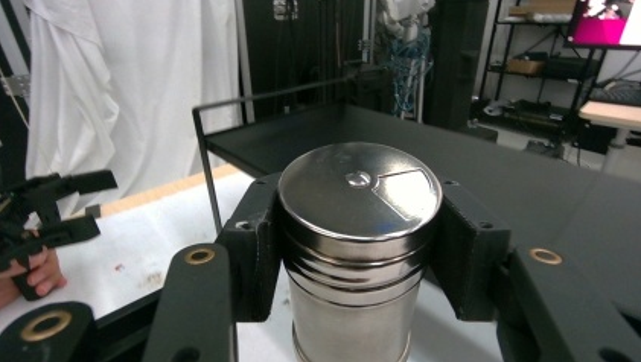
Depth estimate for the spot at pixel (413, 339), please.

Around 30.0 cm.

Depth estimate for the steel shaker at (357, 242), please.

Around 7.2 cm.

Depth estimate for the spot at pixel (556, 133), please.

Around 246.5 cm.

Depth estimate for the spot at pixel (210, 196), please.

Around 36.5 cm.

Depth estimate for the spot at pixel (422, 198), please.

Around 8.3 cm.

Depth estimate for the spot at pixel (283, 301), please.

Around 33.9 cm.

